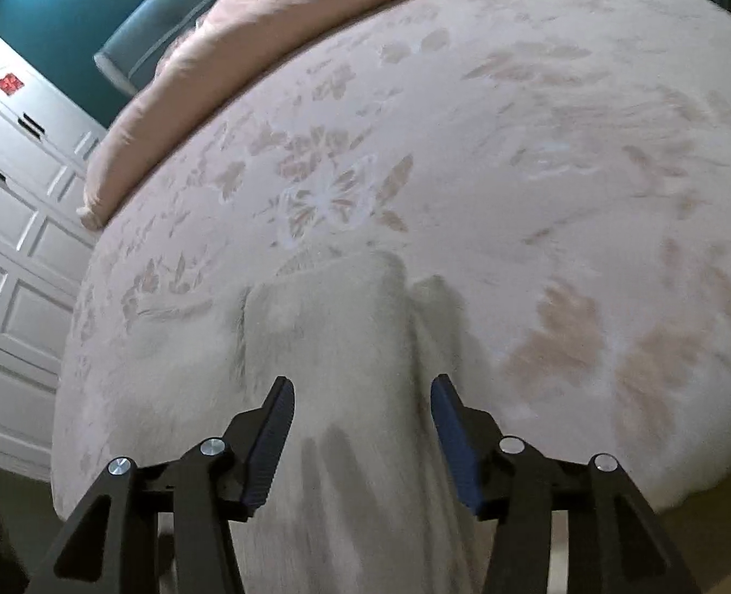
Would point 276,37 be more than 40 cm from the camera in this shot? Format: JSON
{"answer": true}
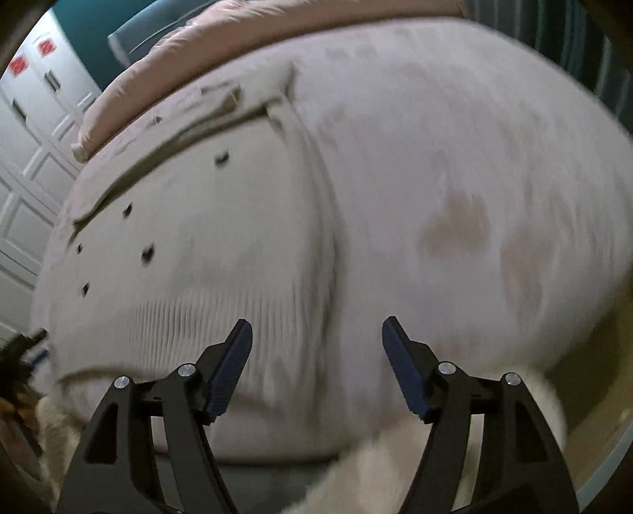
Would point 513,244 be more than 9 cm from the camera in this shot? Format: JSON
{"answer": true}
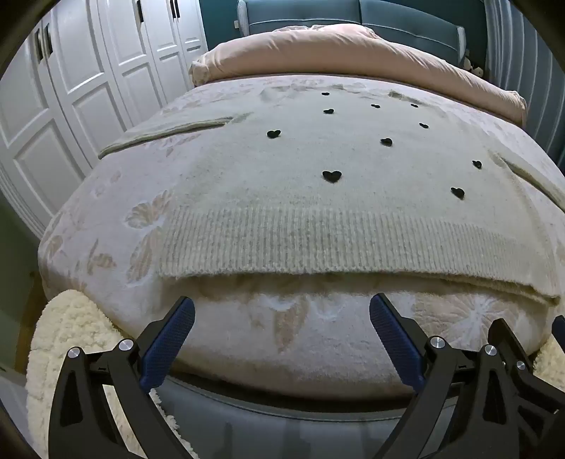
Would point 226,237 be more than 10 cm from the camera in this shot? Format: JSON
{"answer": true}
